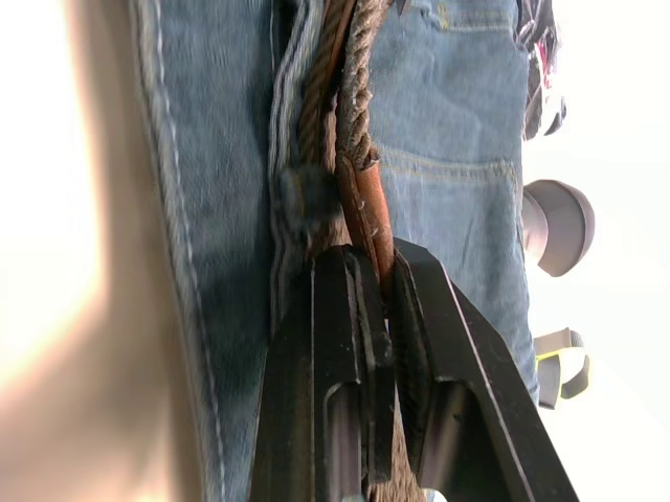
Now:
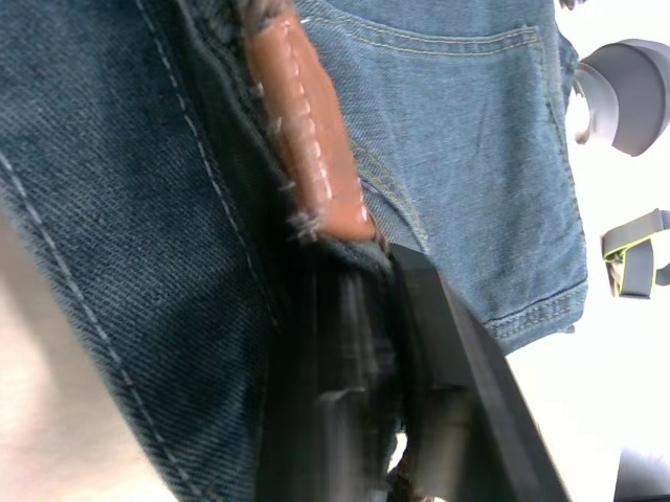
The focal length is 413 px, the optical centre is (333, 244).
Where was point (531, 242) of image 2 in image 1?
hidden
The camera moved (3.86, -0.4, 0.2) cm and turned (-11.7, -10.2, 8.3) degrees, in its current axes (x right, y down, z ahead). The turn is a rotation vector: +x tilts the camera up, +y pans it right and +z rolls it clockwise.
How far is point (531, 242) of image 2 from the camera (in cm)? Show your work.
Match in image 1: hidden, so can't triangulate
Estimated depth: about 21.6 cm
